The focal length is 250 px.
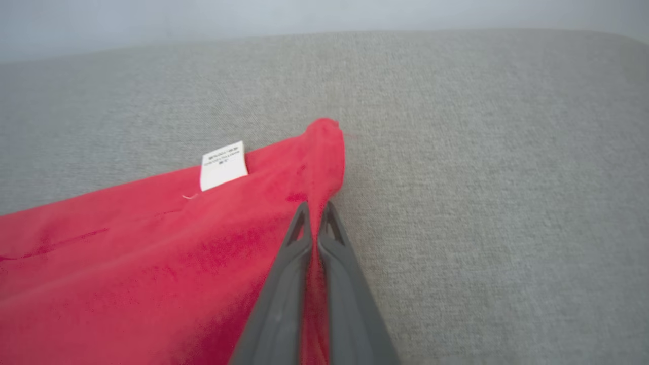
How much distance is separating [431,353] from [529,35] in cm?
28.1

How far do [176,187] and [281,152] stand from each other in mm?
67

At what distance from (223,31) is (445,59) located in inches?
12.86

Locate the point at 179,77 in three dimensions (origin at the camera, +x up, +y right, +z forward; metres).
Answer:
(0.105, -0.123, 0.204)

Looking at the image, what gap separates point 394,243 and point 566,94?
0.184m

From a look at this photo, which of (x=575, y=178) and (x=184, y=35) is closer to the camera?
(x=575, y=178)

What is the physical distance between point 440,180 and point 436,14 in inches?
12.71

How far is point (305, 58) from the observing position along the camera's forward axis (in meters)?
0.206

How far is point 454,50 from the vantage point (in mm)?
204

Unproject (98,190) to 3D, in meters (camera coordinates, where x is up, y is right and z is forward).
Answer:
(0.007, -0.141, 0.149)

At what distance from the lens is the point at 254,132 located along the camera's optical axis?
6.61 inches

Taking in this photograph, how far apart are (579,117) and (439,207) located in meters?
0.135

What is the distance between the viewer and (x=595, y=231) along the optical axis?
13.1 centimetres

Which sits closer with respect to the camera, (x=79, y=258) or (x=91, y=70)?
(x=79, y=258)

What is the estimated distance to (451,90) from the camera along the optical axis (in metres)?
0.180

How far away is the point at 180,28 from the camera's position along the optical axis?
1.165ft

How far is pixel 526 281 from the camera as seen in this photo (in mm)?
122

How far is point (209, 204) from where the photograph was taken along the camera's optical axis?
5.50 inches

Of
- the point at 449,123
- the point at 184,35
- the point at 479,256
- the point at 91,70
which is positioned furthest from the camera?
the point at 184,35

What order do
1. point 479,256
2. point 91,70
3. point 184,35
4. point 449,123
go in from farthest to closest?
point 184,35
point 91,70
point 449,123
point 479,256

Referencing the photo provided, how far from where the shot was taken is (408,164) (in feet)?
0.496

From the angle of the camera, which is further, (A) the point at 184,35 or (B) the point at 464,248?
(A) the point at 184,35

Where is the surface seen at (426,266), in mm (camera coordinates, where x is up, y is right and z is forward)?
(-33, 52, 126)
